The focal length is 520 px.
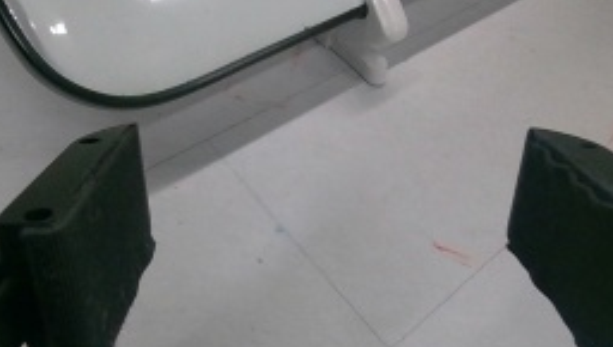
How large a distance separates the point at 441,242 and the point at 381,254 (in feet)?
0.073

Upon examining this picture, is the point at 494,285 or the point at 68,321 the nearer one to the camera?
the point at 68,321

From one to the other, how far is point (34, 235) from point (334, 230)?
0.109 metres

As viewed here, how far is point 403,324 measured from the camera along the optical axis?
0.504 ft

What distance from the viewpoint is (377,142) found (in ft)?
0.638

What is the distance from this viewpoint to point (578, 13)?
0.884ft

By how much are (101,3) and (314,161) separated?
0.083m

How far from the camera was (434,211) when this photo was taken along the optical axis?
0.592 ft

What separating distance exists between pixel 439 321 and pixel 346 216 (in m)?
0.044

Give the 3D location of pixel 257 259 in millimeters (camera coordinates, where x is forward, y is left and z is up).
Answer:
(158, 15, -27)

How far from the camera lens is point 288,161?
0.597 feet

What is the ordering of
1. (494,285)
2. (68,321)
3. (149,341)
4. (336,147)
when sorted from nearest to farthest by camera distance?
(68,321) → (149,341) → (494,285) → (336,147)

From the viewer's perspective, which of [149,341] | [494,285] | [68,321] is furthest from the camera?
[494,285]

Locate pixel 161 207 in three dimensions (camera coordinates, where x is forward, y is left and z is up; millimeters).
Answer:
(163, 46, -11)

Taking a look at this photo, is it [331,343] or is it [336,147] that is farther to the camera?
[336,147]

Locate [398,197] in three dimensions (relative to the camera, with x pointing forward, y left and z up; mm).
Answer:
(181, -32, -9)

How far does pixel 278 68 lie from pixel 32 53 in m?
0.097

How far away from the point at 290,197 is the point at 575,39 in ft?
0.569

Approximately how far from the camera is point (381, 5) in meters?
0.187

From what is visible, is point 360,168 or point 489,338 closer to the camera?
point 489,338

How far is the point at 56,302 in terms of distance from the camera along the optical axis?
0.238 ft

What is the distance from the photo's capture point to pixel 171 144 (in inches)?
7.00

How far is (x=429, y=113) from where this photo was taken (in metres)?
0.208
